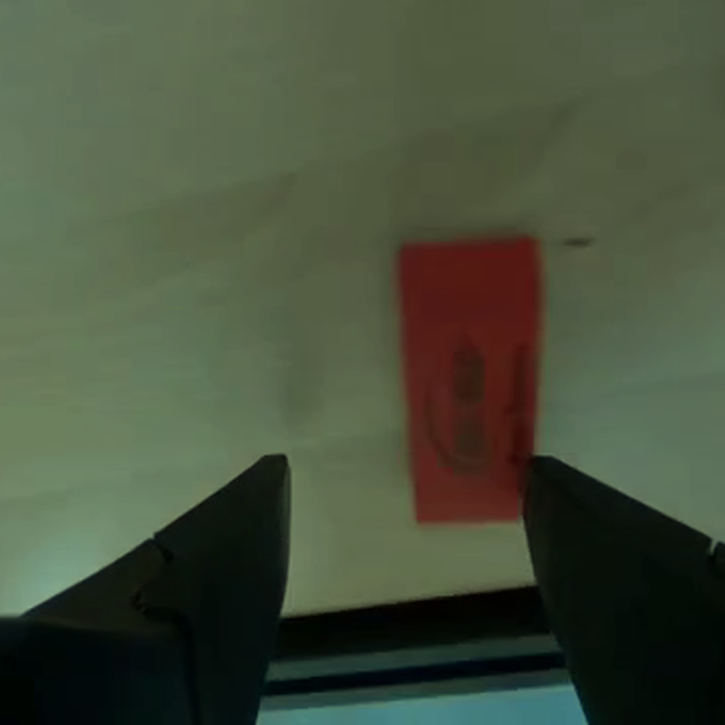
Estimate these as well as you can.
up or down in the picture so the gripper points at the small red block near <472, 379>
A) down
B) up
B) up
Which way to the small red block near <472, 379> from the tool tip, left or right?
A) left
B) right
B) right
